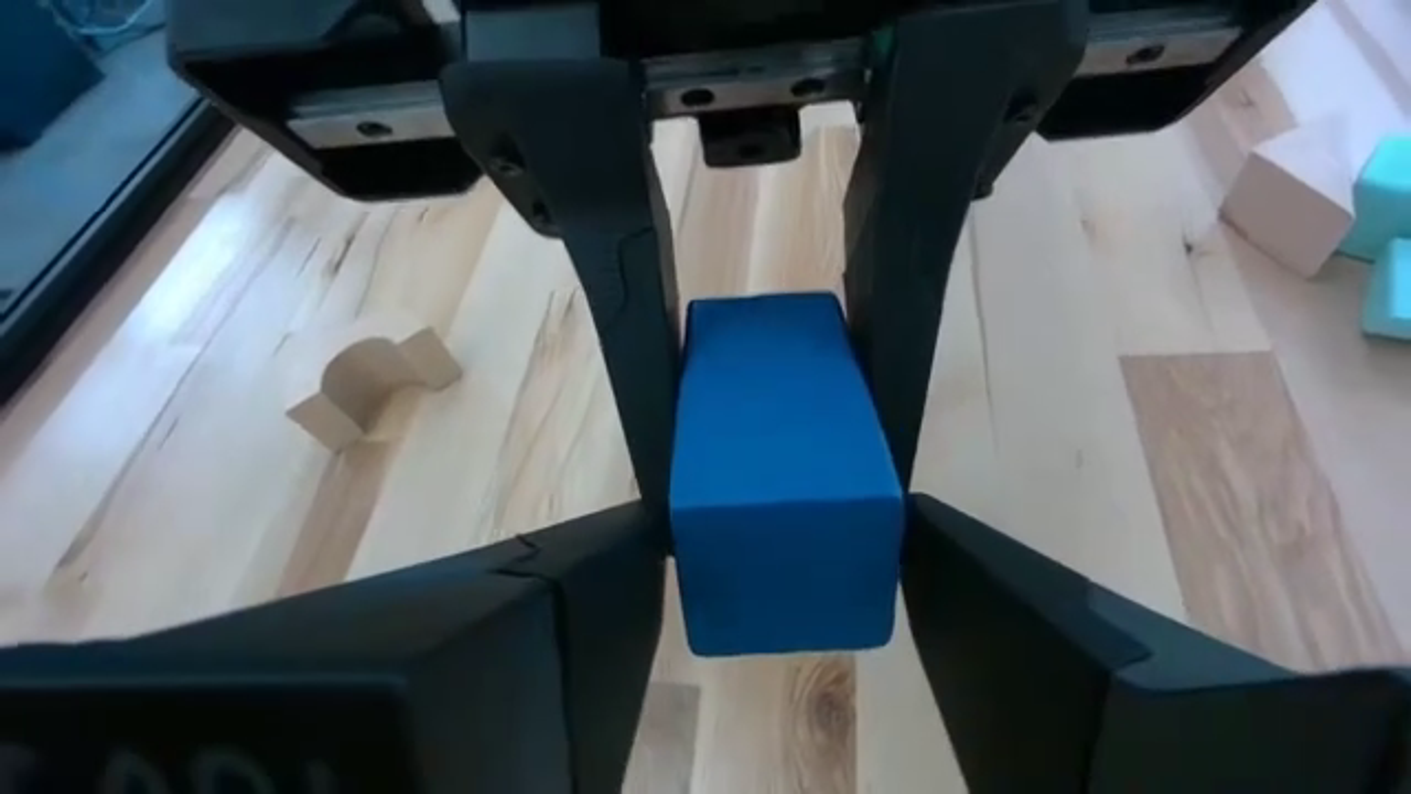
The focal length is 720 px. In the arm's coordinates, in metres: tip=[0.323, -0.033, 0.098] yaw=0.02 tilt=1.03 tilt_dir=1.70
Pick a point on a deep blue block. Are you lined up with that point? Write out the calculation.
Deep blue block: pixel (785, 488)
Where the gripper would land, going straight down: (778, 529)
Offset right in the picture ≈ 0.003 m
Offset up in the picture ≈ -0.004 m
Picture right, in the arm's axes = (cos(yaw), sin(yaw)) = (cos(0.02), sin(0.02)) = (1.000, 0.020)
Picture up, in the arm's axes = (-sin(yaw), cos(yaw)) = (-0.020, 1.000)
Move = offset right × picture right + offset up × picture up = 0.003 × (1.000, 0.020) + (-0.004) × (-0.020, 1.000) = (0.003, -0.004) m
Goal = tip + move = (0.323, -0.033) + (0.003, -0.004) = (0.326, -0.037) m
Length of the move = √(0.003² + (-0.004)²) = 0.005 m
Lined up (within 0.02 m)? 0.005 < 0.02, so yes
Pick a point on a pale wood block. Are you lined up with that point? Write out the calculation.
Pale wood block: pixel (1286, 208)
Where the gripper would land, going straight down: (778, 529)
Offset right in the picture ≈ 0.173 m
Offset up in the picture ≈ 0.149 m
Picture right, in the arm's axes = (cos(yaw), sin(yaw)) = (cos(0.02), sin(0.02)) = (1.000, 0.020)
Picture up, in the arm's axes = (-sin(yaw), cos(yaw)) = (-0.020, 1.000)
Move = offset right × picture right + offset up × picture up = 0.173 × (1.000, 0.020) + 0.149 × (-0.020, 1.000) = (0.170, 0.152) m
Goal = tip + move = (0.323, -0.033) + (0.170, 0.152) = (0.493, 0.119) m
Length of the move = √(0.170² + 0.152²) = 0.228 m
Lined up (within 0.02 m)? 0.228 ≥ 0.02, so no
